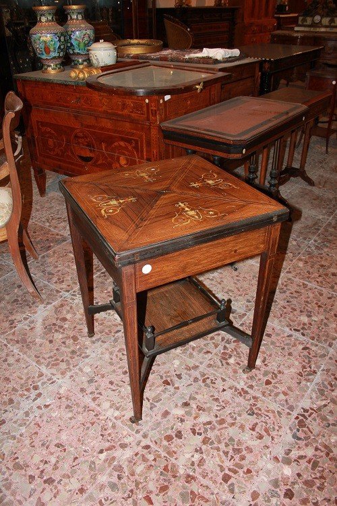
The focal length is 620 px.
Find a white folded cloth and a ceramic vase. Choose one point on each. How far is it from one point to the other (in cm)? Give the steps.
White folded cloth: pixel (215, 53), depth: about 354.7 cm
Ceramic vase: pixel (48, 39), depth: about 338.8 cm
Difference in the image plane: about 92.4 cm
Depth difference = 354.7 - 338.8 = 15.9 cm
Distance = sqrt(difference in the image plane^2 + depth difference^2) = sqrt(92.4^2 + 15.9^2) = 93.8 cm
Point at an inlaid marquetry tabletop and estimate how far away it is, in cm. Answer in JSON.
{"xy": [168, 206], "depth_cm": 223.2}
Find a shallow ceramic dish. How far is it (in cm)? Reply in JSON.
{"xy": [138, 46], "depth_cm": 388.4}
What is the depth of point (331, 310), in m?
2.861
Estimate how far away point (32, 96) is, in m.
3.542
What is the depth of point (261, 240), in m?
2.252
